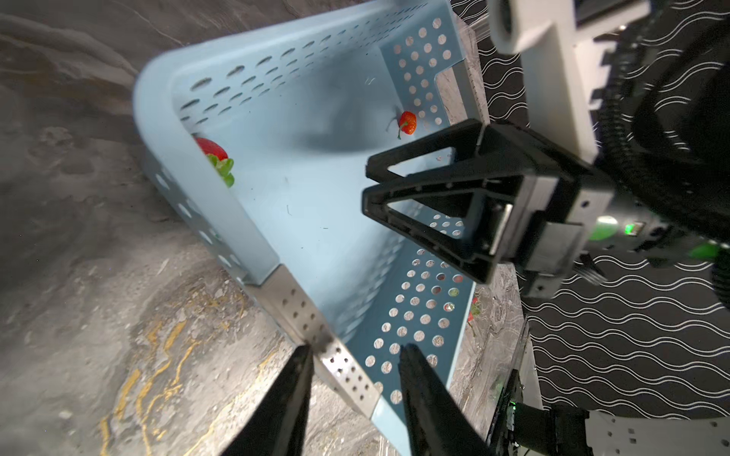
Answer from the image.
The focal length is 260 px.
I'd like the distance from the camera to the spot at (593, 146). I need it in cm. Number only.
13.1
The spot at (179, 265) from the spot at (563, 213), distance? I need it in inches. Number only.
7.7
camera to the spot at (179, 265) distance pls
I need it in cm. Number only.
13.6
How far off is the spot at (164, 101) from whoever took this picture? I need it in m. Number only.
0.073
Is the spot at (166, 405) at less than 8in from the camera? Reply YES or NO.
YES
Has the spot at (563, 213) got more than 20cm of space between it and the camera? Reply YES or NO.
NO
